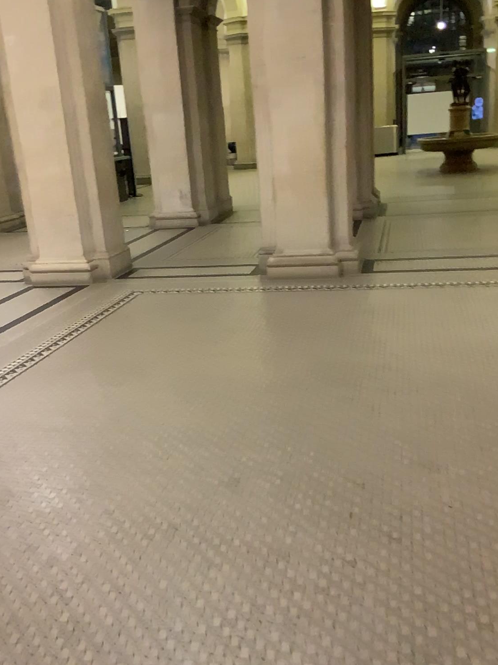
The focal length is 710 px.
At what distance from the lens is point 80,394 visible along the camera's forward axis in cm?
432

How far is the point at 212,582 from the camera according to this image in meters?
2.45

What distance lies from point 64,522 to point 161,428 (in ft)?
3.07

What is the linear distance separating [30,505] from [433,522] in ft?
5.52

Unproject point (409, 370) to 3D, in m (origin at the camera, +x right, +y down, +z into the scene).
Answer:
(0.97, 0.23, 4.31)

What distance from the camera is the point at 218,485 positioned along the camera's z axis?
311cm

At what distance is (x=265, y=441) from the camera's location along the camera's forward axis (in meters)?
3.52

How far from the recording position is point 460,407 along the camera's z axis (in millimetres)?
3729

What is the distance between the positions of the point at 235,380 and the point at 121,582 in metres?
1.98

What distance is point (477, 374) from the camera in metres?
4.17

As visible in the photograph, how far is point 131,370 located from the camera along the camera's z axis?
4652 millimetres

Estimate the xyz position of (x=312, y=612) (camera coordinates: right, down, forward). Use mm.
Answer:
(204, 898, 2275)

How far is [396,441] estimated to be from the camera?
11.2 ft

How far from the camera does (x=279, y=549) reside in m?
2.63

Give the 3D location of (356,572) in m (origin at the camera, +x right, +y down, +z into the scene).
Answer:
(0.37, 0.83, 2.46)
